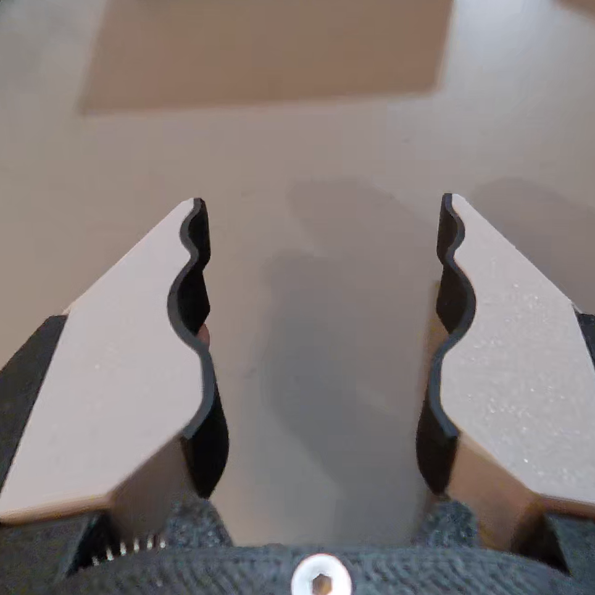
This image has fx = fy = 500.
delta depth the spot at pixel (256, 100) vs the spot at pixel (370, 373)?
a. 40 mm
b. 76 mm
-> a
Give me the range from the camera to the grey table at (379, 137).
a. 177 mm
b. 81 mm
-> a
Is the spot at pixel (566, 10) in excess of 400 mm from the lens?
a. No
b. Yes
-> a
Camera-to-spot at pixel (115, 468) range?
a. 69 mm
b. 22 mm
c. 12 mm
d. 39 mm
-> a
Estimate depth: the spot at pixel (331, 36).
a. 468 mm
b. 302 mm
c. 195 mm
d. 126 mm
-> c
